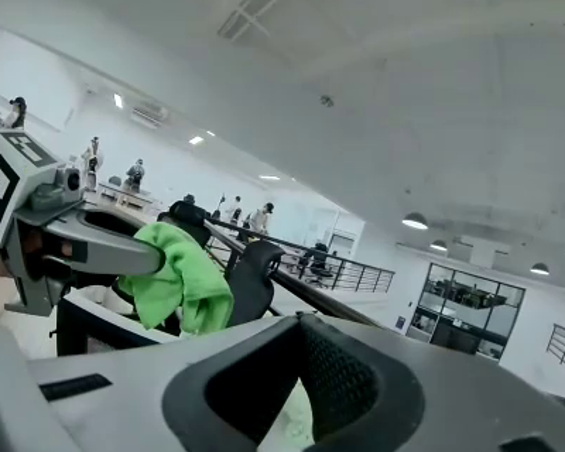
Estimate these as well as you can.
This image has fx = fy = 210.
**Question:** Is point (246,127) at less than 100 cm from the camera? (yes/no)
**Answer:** No

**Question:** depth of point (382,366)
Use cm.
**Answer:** About 6.1 cm

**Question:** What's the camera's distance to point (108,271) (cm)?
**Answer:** About 15.8 cm

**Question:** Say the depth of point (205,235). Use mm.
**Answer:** About 1963 mm

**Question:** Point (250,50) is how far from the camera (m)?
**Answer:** About 2.586 m

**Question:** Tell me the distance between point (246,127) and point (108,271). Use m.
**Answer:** About 3.288 m

